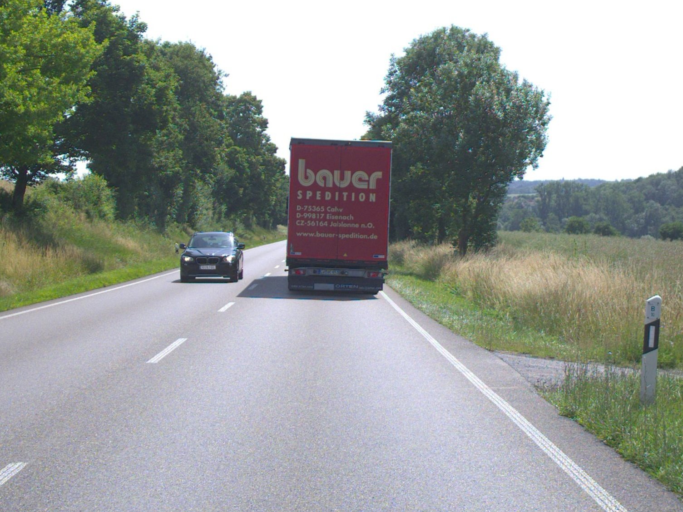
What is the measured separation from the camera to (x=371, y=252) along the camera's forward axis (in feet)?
126

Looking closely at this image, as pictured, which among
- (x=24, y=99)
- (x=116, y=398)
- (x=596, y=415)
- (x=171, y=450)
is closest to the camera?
(x=171, y=450)

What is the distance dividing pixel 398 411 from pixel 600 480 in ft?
12.7

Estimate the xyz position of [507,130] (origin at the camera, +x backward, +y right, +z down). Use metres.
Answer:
(-59.18, 6.31, -4.72)

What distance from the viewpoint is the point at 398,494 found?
30.3 ft

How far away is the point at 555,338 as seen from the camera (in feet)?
78.7

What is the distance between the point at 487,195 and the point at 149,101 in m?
14.0

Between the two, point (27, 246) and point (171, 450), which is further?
point (27, 246)

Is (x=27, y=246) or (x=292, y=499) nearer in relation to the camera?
(x=292, y=499)

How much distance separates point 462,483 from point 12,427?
4091 mm

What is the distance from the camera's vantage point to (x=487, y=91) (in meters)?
58.1

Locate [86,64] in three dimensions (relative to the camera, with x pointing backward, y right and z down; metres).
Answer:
(-34.43, -5.65, -4.21)

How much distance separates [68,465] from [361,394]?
5.09 meters

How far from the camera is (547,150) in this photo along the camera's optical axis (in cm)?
6019

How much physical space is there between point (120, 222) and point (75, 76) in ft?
130

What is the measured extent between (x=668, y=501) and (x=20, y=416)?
232 inches

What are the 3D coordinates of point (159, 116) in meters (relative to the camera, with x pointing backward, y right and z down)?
(-56.62, -6.63, -5.04)

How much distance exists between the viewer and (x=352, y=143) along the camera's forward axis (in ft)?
125

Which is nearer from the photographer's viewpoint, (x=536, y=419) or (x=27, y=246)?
(x=536, y=419)

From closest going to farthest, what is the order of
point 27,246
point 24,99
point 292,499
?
point 292,499 → point 24,99 → point 27,246

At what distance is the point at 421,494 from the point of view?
9.16 metres

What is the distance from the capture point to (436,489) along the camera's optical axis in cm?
940

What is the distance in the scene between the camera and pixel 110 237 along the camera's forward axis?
211ft
